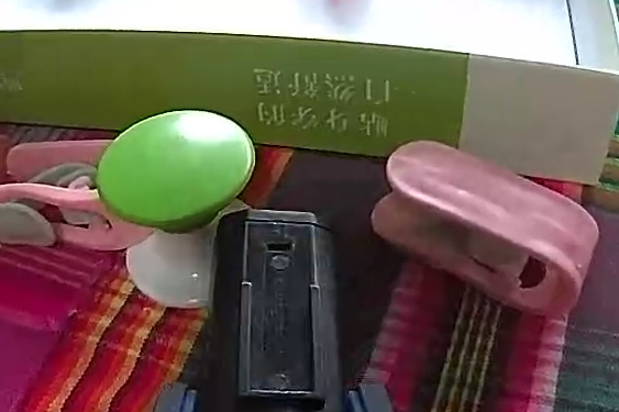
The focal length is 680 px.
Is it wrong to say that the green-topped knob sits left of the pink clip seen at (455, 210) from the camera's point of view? No.
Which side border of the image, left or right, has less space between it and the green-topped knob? Left.
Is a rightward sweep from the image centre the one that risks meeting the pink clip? Yes.
